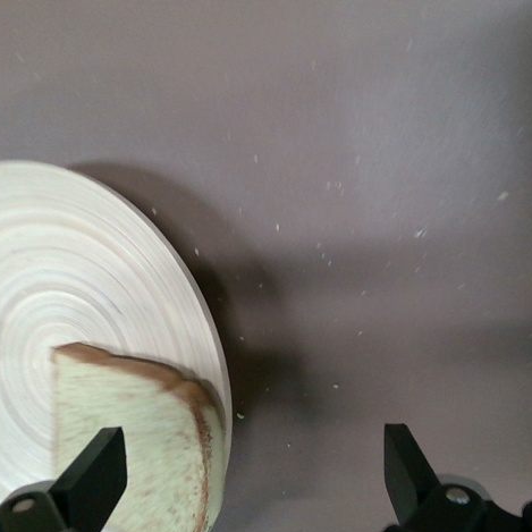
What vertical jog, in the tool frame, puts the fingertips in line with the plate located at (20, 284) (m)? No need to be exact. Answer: up: 0.03 m
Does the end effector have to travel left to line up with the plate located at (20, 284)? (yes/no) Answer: yes
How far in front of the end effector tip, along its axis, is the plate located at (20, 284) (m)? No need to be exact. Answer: 0.17 m
